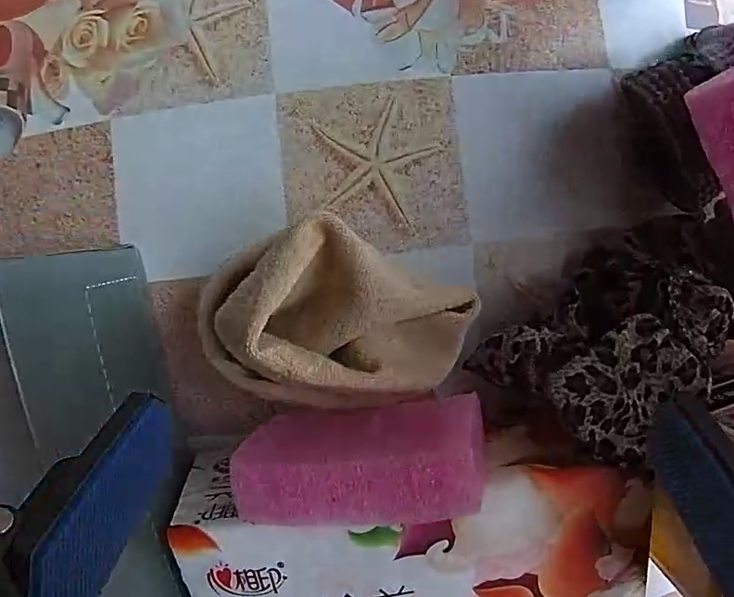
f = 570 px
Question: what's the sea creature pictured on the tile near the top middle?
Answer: a starfish

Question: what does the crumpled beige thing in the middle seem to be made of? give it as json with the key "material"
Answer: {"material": "fabric"}

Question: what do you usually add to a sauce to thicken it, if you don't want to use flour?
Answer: cornstarch

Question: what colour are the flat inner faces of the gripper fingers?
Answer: blue

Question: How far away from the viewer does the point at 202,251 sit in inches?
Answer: ~8.0 inches

